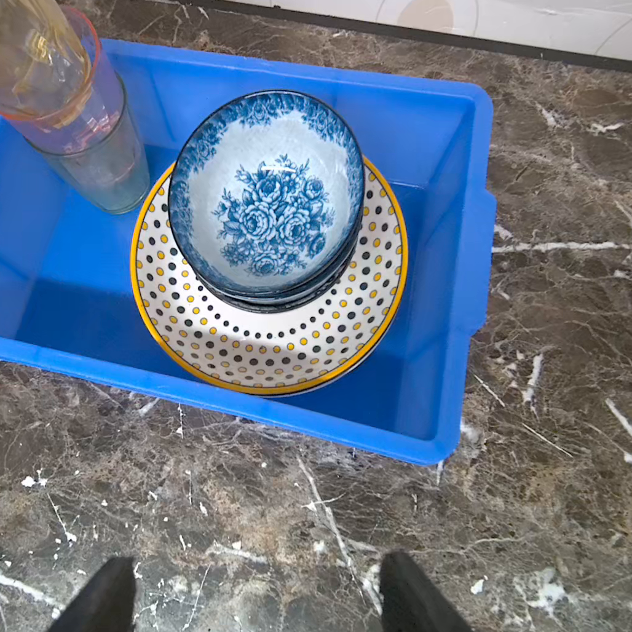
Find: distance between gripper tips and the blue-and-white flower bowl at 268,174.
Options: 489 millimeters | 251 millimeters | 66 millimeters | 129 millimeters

251 millimeters

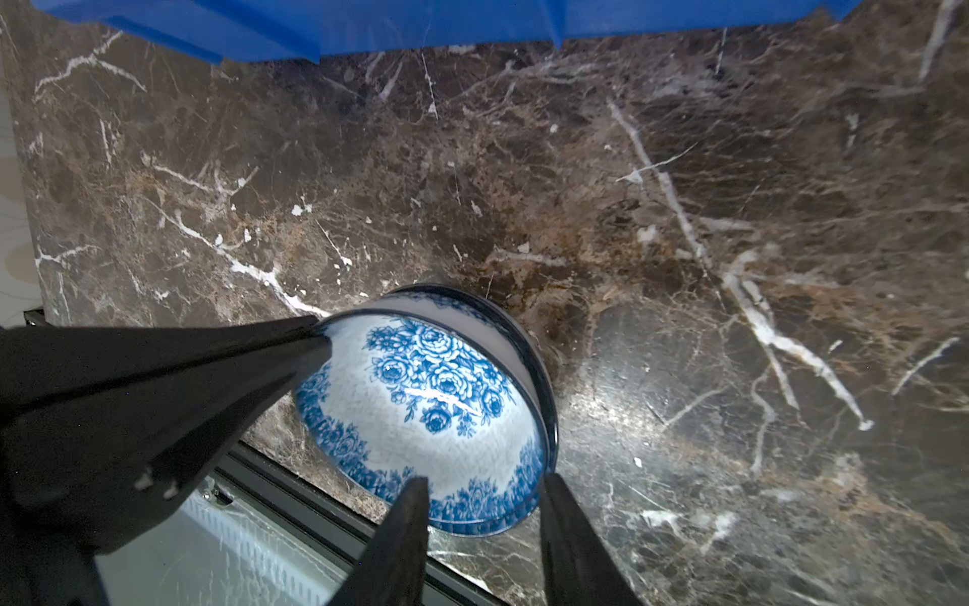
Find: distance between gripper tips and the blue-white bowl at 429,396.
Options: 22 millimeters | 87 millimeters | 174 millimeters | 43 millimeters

87 millimeters

